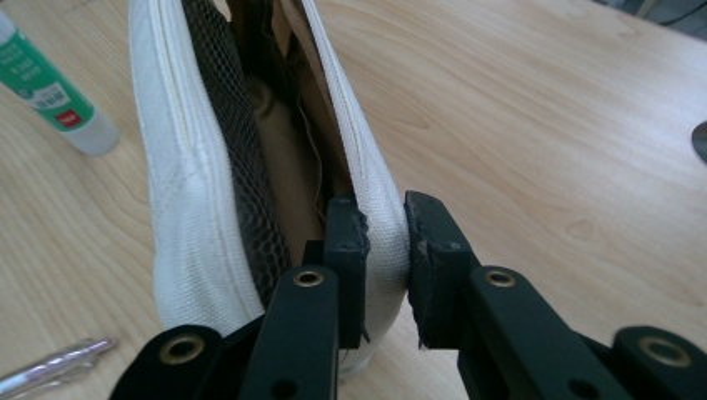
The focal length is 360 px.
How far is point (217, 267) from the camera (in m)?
0.08
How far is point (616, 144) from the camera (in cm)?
21.7
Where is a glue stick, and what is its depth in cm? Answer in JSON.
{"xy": [32, 79], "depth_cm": 18.8}
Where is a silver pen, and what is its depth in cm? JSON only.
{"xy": [65, 365], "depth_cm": 17.2}
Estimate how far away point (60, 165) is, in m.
0.24
